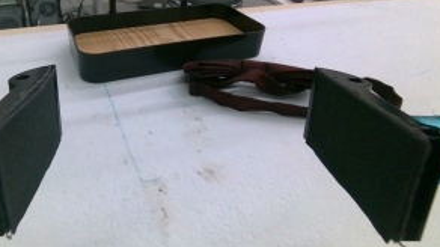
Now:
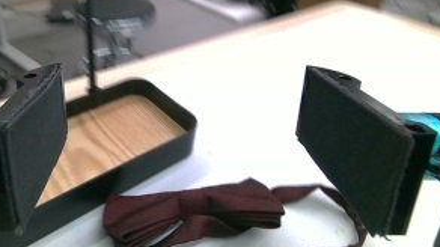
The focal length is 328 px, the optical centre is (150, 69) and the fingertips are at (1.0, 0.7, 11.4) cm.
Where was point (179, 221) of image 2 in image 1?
[240, 71]
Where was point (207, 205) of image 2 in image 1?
[263, 68]
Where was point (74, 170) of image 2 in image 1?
[158, 40]
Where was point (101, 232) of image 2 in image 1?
[181, 80]
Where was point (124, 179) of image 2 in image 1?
[201, 57]
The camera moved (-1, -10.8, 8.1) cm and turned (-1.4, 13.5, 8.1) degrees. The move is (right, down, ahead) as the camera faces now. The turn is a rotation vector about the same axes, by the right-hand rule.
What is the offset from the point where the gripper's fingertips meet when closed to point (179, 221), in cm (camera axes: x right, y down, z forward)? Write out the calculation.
In image 1: (240, 71)
Lens distortion: small
With the camera's turn undone = (240, 71) rotated by (1.4, -13.5, -8.1) degrees = (160, 56)
Disparity in y = 56 - 221 = -165 px
Pixels from centre = 56 - 69 = -13 px
Depth = (focal length * move down - pixels from centre * move ahead) / disparity = (328 * (-10.8) - (-13) * 8.1) / (-165) = (-3542.4 - (-105.3)) / (-165) = -3437.1 / (-165) = 20.8 cm
Right of the camera = (x - centre x) * depth / focal length = (179 - 150) * 20.8 / 328 = 1.8 cm
Down from the camera = (y - centre y) * depth / focal length = (221 - 69) * 20.8 / 328 = 9.6 cm
Offset = (right, down, depth) - fingertips = (1.8, 9.6, 20.8) - (1.0, 0.7, 11.4) = (0.8, 8.9, 9.4) cm
Between the fingers? no
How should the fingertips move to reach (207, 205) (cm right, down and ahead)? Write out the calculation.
In image 1: (263, 68)
Lens distortion: small
With the camera's turn undone = (263, 68) rotated by (1.4, -13.5, -8.1) degrees = (180, 50)
Disparity in y = 50 - 205 = -155 px
Pixels from centre = 50 - 69 = -19 px
Depth = (focal length * move down - pixels from centre * move ahead) / disparity = (328 * (-10.8) - (-19) * 8.1) / (-155) = (-3542.4 - (-153.9)) / (-155) = -3388.5 / (-155) = 21.9 cm
Right of the camera = (x - centre x) * depth / focal length = (207 - 150) * 21.9 / 328 = 3.8 cm
Down from the camera = (y - centre y) * depth / focal length = (205 - 69) * 21.9 / 328 = 9.1 cm
Offset = (right, down, depth) - fingertips = (3.8, 9.1, 21.9) - (1.0, 0.7, 11.4) = (2.8, 8.4, 10.5) cm
Between the fingers? no
